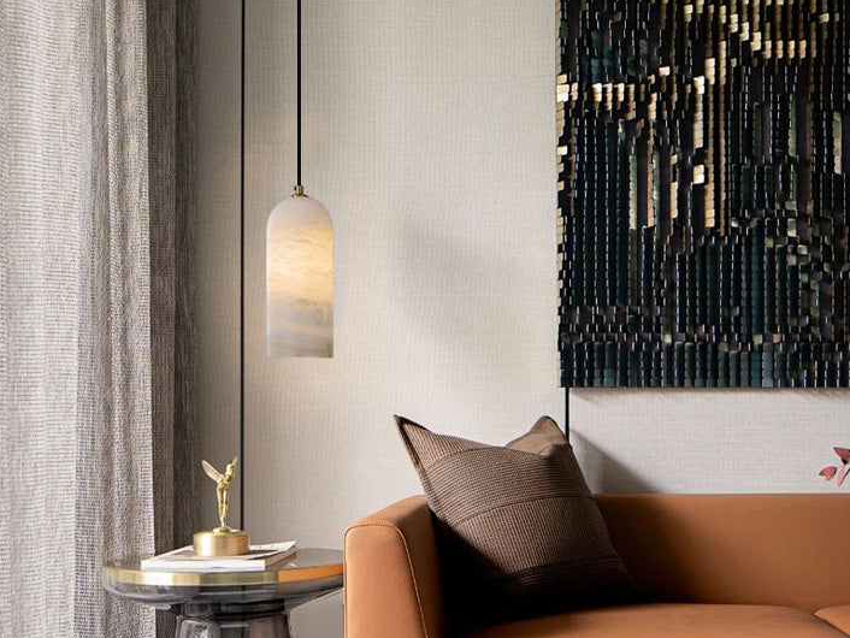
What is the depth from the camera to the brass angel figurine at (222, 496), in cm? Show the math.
Opposite edges: (232, 459), (231, 528)
Physical size parallel to the image plane ≈ 14.8 cm
Size in the image = √((232 − 231)² + (528 − 459)²) = 69 px
Focal length ≈ 1160 px
Depth = focal length × physical size ÷ size in the image = 1160 × 14.8 ÷ 69 = 248.8 cm
